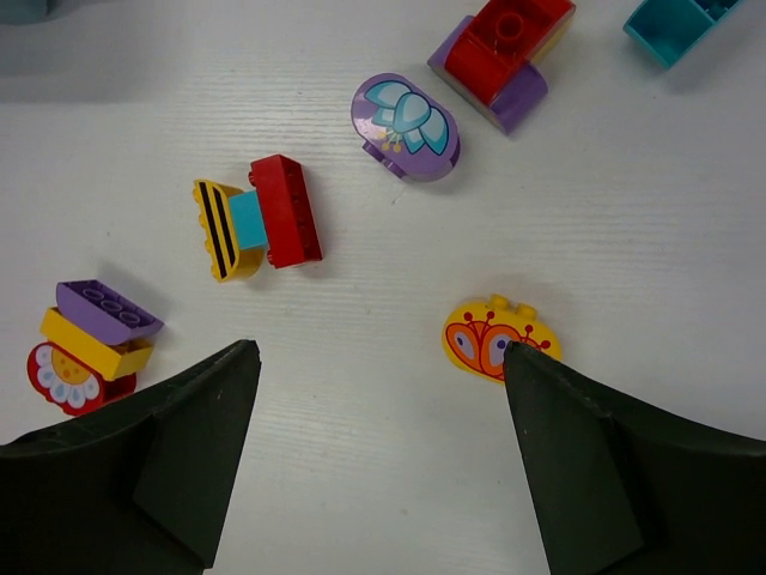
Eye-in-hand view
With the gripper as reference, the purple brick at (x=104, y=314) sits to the left.
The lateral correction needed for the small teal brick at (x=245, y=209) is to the left.
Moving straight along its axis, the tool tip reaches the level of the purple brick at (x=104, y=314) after ten centimetres.
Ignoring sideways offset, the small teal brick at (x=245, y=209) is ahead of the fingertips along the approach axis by thirteen centimetres.
